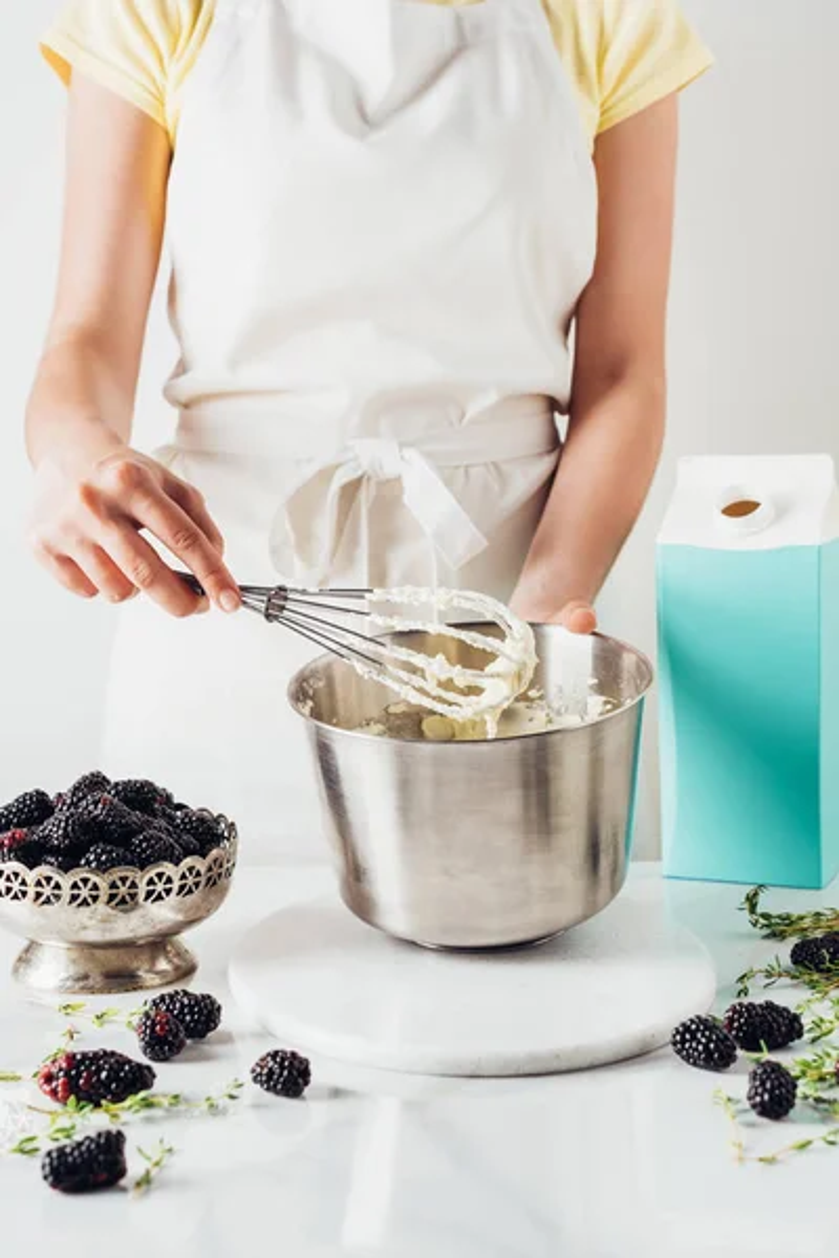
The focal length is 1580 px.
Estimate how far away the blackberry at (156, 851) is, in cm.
118.6
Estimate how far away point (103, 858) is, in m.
1.168
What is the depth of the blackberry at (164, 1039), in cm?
109.7
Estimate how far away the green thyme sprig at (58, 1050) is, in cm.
111.8
